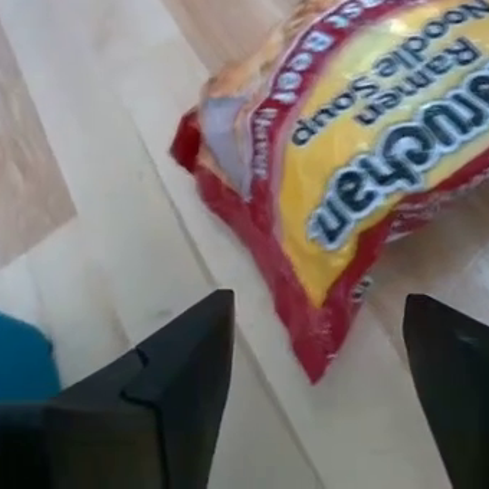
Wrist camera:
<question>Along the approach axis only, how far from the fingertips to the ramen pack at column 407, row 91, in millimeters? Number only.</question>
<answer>33</answer>
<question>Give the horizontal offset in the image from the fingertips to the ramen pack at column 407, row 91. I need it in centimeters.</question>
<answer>2.4 to the right</answer>
